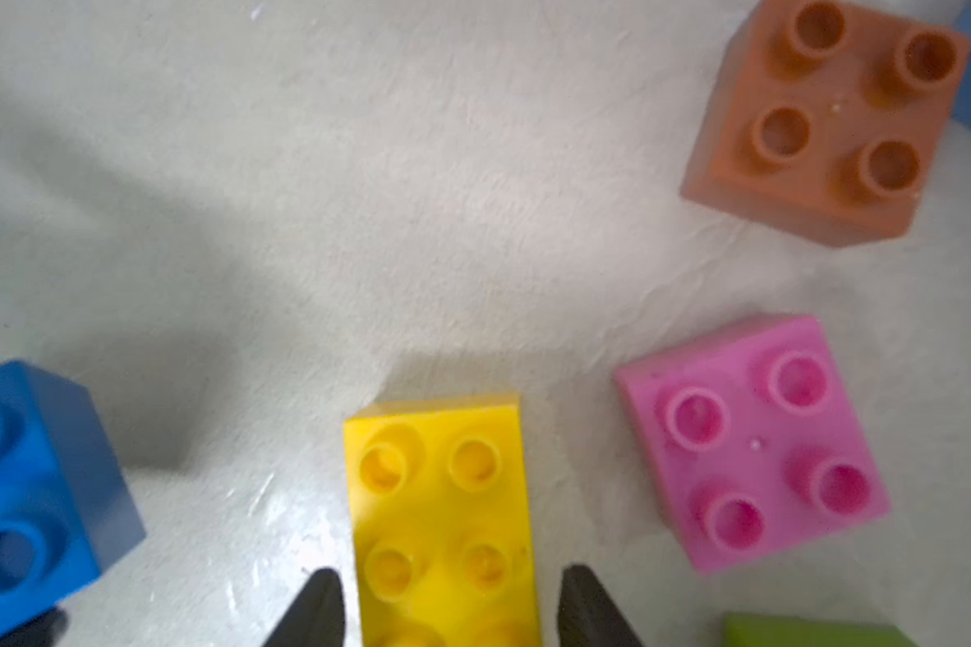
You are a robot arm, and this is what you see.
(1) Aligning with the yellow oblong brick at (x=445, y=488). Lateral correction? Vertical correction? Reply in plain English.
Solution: To point right at the yellow oblong brick at (x=445, y=488), I need to shift 0.2 cm left and 1.8 cm up.
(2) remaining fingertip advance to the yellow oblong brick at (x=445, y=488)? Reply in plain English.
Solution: Along the gripper's pointing direction, the yellow oblong brick at (x=445, y=488) lies ahead of the fingertips by 0.8 cm.
